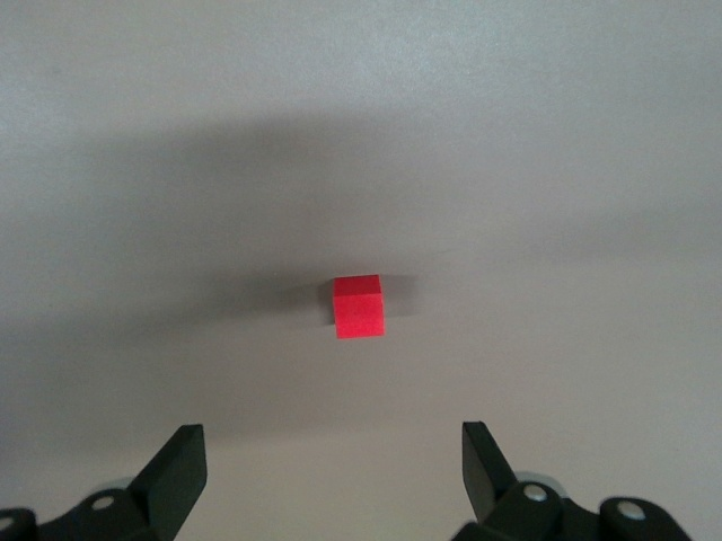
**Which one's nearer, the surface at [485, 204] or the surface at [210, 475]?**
The surface at [485, 204]

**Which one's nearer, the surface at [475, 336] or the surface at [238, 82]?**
The surface at [238, 82]

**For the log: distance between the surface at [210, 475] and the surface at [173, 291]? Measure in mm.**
About 189mm

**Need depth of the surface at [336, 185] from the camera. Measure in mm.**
About 312mm

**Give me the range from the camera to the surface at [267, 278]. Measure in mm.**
About 337mm

